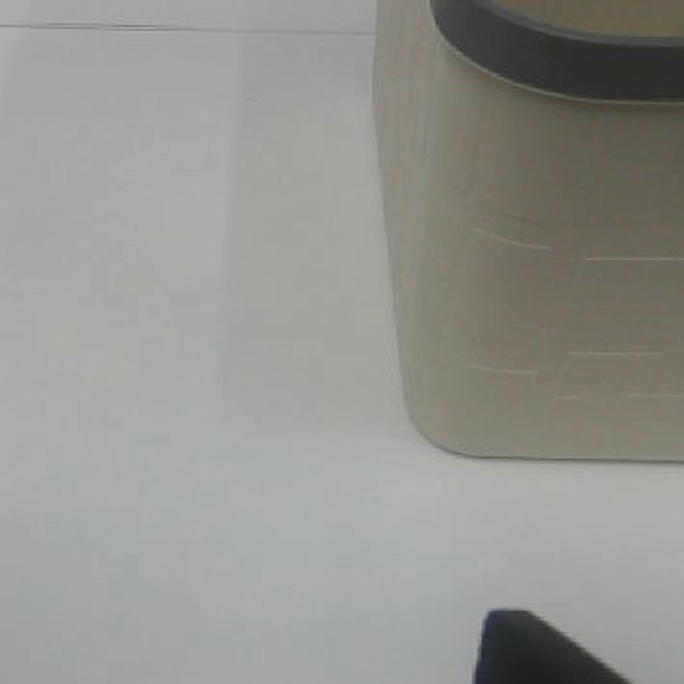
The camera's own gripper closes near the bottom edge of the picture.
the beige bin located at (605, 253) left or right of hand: Right.
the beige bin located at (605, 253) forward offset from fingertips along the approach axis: 232 mm.
